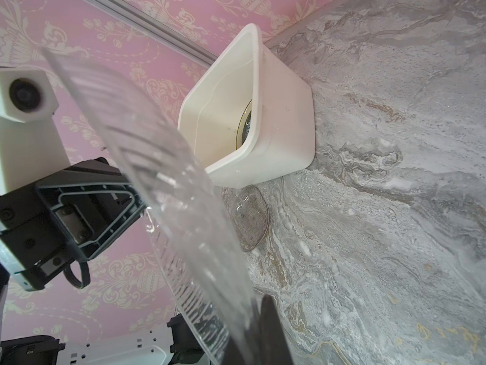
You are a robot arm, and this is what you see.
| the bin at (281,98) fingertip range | 36.0 cm |
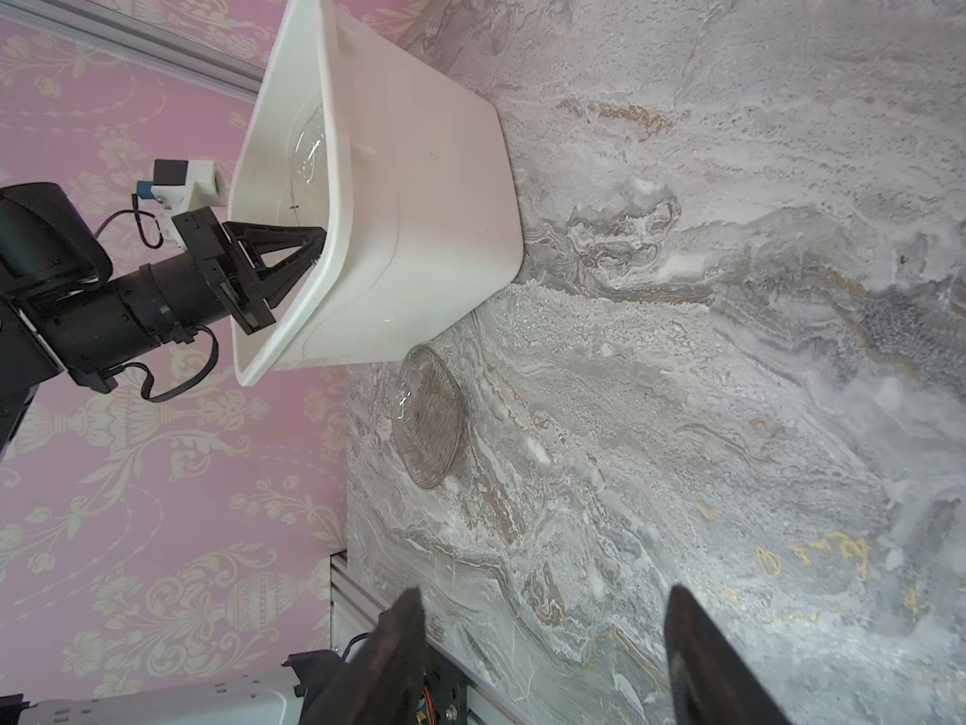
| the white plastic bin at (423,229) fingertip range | 29.1 cm |
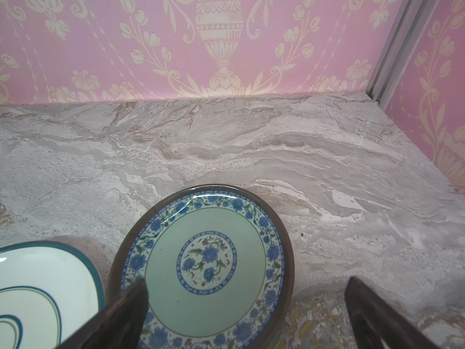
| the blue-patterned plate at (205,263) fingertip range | 9.8 cm |
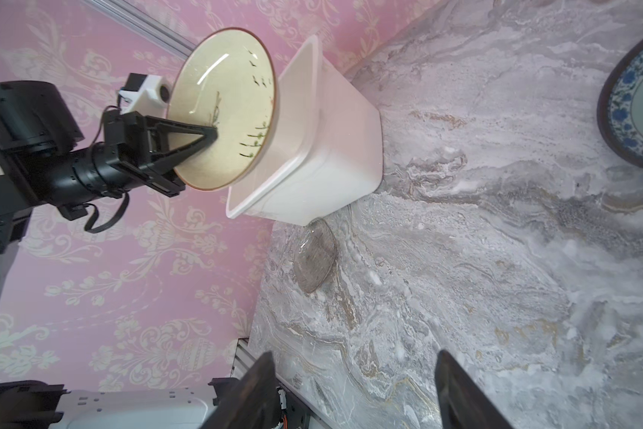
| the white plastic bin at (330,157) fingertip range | 32.6 cm |
